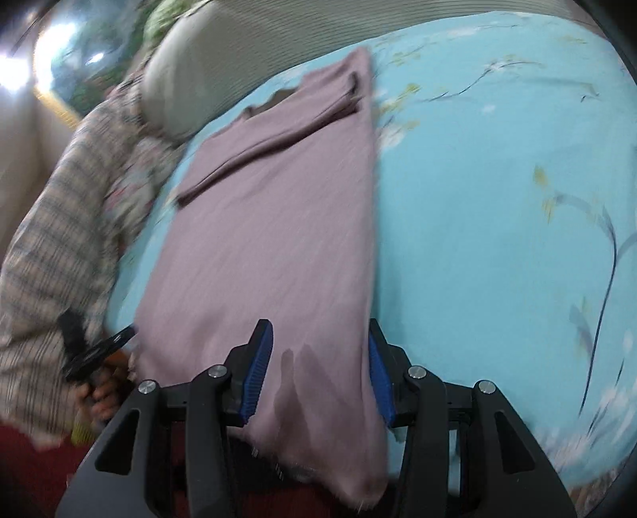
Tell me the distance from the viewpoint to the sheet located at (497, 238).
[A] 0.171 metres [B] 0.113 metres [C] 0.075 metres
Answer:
[B] 0.113 metres
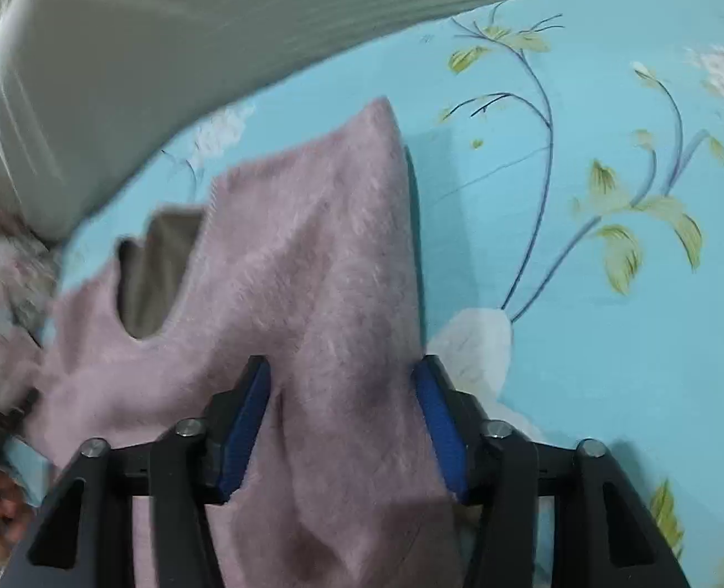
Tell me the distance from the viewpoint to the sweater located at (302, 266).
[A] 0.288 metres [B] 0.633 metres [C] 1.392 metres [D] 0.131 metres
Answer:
[D] 0.131 metres
